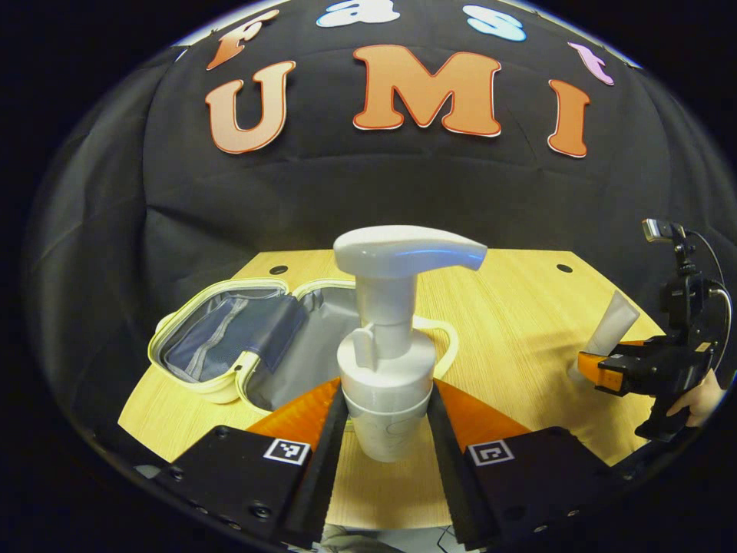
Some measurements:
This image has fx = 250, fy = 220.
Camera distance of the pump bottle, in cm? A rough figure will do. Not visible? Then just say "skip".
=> 10
